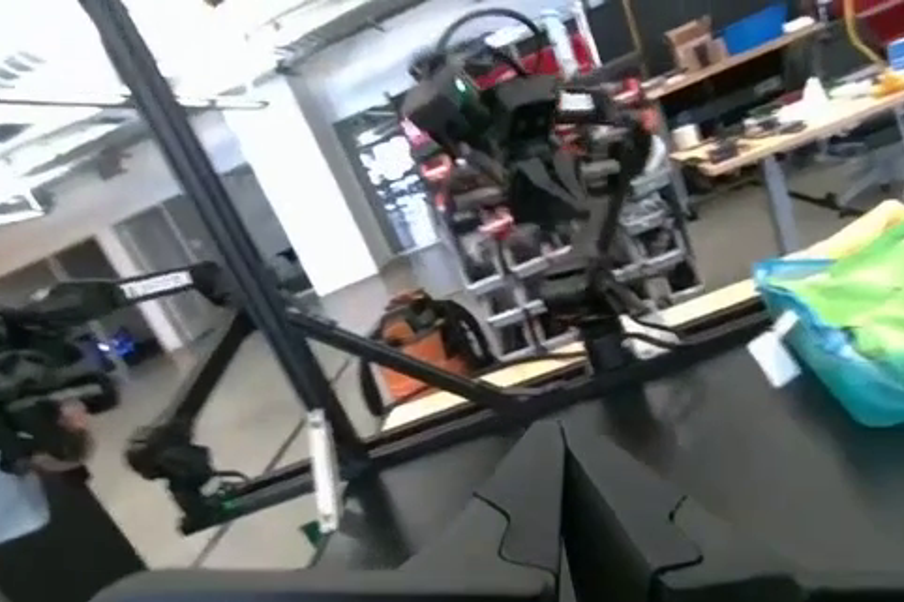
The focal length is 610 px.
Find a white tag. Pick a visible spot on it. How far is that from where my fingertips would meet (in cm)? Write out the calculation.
Where the fingertips would meet: pixel (557, 444), depth ≈ 10.9 cm
White tag: pixel (768, 349), depth ≈ 61.1 cm
Ahead = object depth - fingertip depth = 61.1 - 10.9 = 50.2 cm
Right of the fingertips ≈ 26.1 cm
Down from the fingertips ≈ -1.0 cm
Total distance = √(ahead² + right² + down²) = √(50.2² + 26.1² + (-1.0)²) = 56.6 cm
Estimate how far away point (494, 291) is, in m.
2.415
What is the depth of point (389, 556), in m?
0.604
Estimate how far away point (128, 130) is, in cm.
484.5
